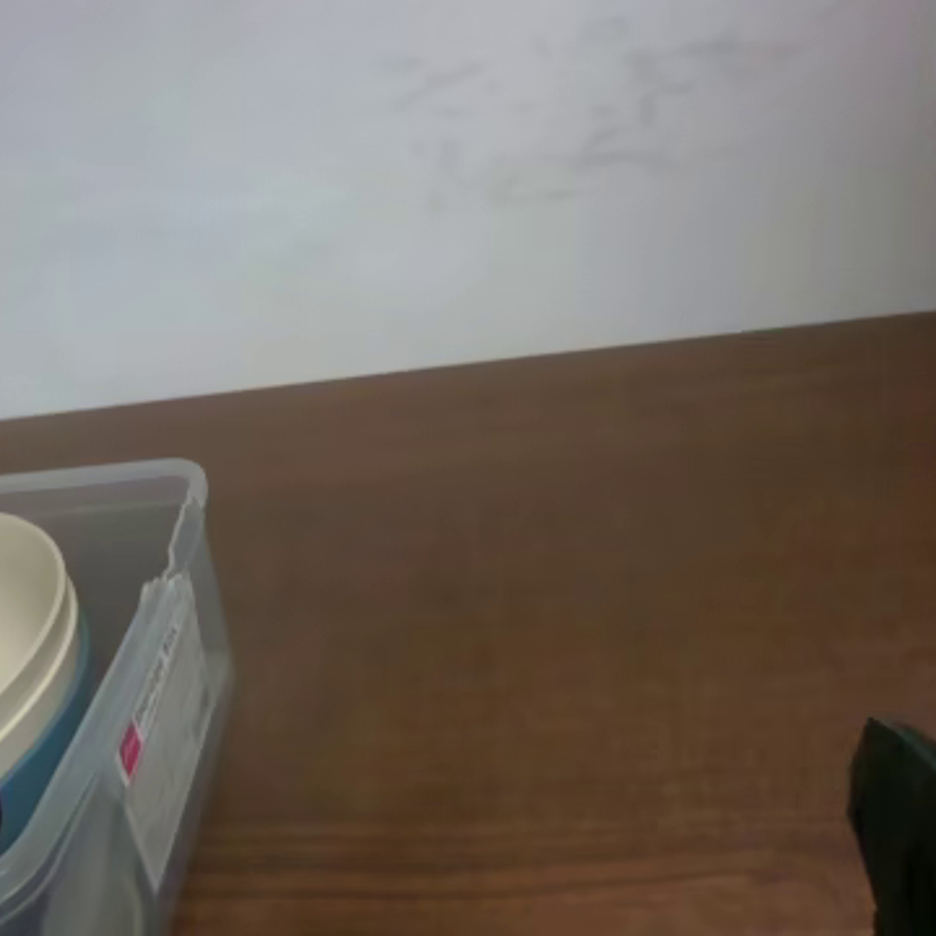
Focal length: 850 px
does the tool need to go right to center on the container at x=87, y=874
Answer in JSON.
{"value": false}

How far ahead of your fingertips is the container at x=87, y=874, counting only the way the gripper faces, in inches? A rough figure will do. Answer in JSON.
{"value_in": 3}

